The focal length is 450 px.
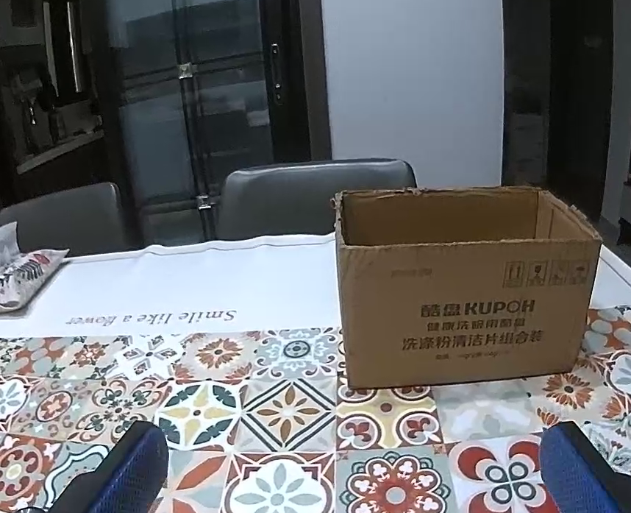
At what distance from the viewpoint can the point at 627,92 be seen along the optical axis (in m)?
2.022

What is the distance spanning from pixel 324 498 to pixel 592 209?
3.028 m

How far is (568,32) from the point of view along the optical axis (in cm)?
267.4

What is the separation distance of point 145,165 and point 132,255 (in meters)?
0.970

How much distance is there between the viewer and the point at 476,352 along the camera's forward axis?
0.386 meters

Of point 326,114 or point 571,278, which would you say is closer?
point 571,278

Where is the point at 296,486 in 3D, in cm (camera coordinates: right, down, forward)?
(-1.7, 17.8, 31.9)

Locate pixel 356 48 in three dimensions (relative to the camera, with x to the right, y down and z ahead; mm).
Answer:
(119, -669, 1338)

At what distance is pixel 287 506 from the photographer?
30.2cm

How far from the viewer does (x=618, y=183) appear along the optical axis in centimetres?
226.2

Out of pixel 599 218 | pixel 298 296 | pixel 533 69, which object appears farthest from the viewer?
pixel 533 69

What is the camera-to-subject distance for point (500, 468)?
30.7 cm

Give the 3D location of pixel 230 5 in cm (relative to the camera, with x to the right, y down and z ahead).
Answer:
(-30.9, -87.7, 138.9)

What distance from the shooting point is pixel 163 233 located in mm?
1770

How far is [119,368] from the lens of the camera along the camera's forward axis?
48.4cm

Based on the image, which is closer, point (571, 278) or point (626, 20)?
point (571, 278)

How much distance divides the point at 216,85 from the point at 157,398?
4.368 ft

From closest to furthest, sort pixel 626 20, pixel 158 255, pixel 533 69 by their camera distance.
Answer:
pixel 158 255 < pixel 626 20 < pixel 533 69

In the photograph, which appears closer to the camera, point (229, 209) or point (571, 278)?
point (571, 278)

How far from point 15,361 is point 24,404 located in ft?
0.368

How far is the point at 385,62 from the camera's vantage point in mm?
1352

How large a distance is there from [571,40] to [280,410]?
3.416 m

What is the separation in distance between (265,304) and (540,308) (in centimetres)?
35.0
